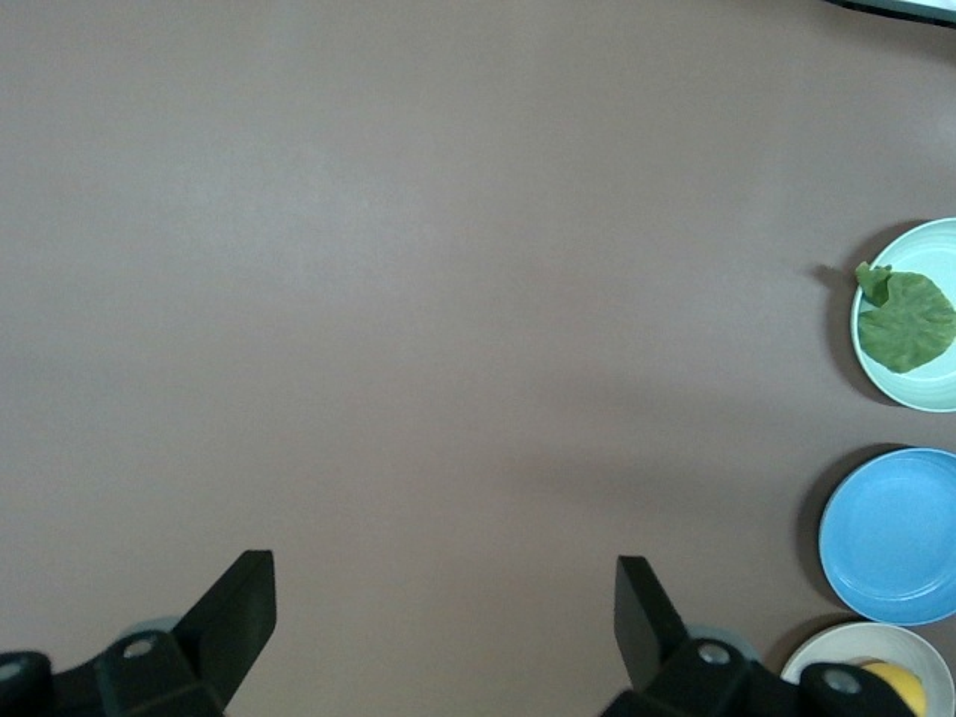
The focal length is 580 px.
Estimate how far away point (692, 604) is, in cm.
64.3
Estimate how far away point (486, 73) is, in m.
0.580
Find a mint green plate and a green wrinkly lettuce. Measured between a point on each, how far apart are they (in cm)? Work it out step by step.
Mint green plate: at (923, 250), depth: about 59.2 cm
Green wrinkly lettuce: at (911, 324), depth: about 59.7 cm
Offset across the image: about 7.7 cm
Depth offset = 59.7 - 59.2 = 0.5 cm
Distance = sqrt(offset across the image^2 + depth offset^2) = sqrt(7.7^2 + 0.5^2) = 7.7 cm
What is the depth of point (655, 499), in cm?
63.0
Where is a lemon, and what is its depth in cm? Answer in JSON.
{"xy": [911, 693], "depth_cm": 61.4}
